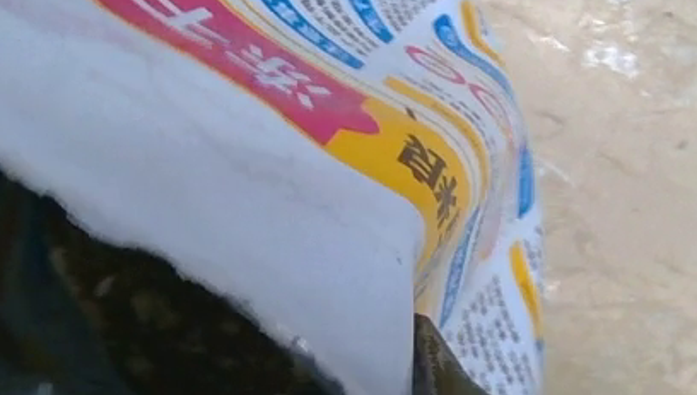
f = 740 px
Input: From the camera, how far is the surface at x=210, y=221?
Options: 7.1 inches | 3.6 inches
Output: 3.6 inches
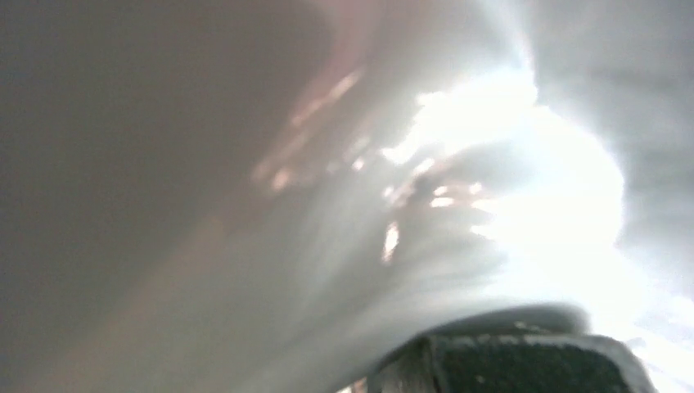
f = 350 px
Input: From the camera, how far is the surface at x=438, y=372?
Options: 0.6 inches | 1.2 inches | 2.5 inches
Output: 1.2 inches
